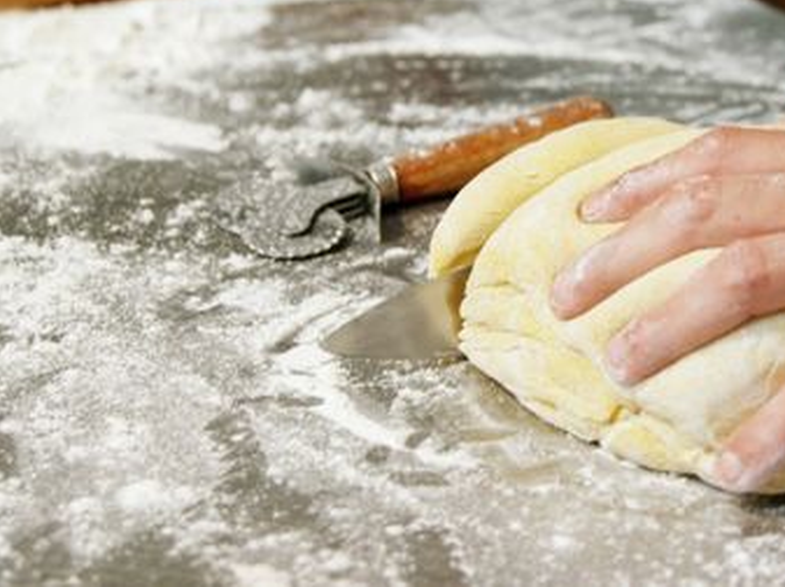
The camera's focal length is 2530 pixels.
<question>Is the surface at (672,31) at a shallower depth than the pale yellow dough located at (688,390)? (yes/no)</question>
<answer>no</answer>
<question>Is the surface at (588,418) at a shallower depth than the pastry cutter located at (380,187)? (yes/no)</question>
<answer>yes</answer>
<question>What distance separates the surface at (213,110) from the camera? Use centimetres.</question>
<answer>103</answer>
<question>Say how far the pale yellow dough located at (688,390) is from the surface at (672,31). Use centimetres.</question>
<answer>40</answer>
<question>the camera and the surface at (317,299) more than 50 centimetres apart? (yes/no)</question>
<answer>yes</answer>
